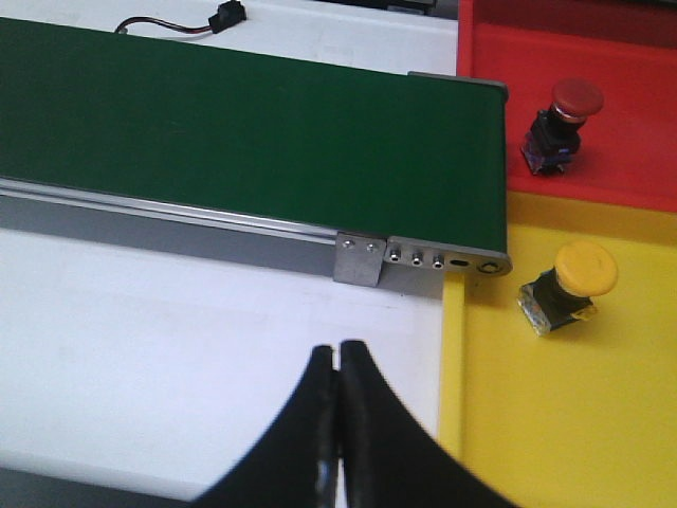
Query: With the picture turned half a revolution, where would the yellow button at 586,269 lie relative to the gripper, left or right?
Result: left
Query: To keep the yellow button at 586,269 in the shot while discarding one half, left or right, which half goes?
Result: left
